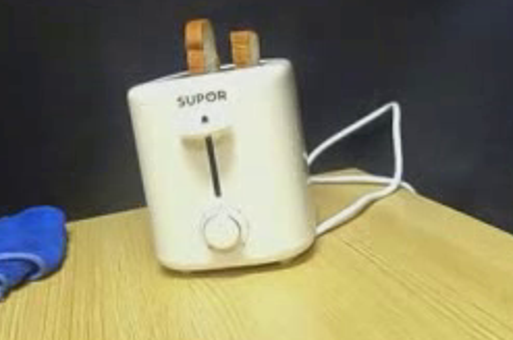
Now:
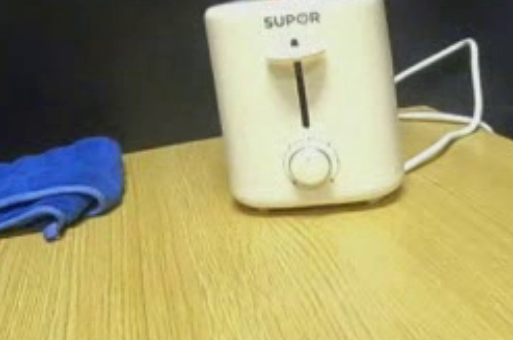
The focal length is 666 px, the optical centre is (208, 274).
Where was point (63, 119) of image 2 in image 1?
[5, 194]
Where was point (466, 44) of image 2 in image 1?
[390, 107]
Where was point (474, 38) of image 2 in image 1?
[397, 100]
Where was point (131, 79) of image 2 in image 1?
[70, 154]
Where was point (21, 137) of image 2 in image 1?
out of view
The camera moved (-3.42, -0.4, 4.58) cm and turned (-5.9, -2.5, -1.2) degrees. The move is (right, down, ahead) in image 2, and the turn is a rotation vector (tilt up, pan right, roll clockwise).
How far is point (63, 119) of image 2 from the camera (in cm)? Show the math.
Same point in image 1: (5, 194)
Lens distortion: too large to triangulate
Estimated depth: about 65.9 cm
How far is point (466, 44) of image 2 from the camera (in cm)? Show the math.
Same point in image 1: (390, 107)
Lens distortion: too large to triangulate
Estimated depth: about 64.1 cm
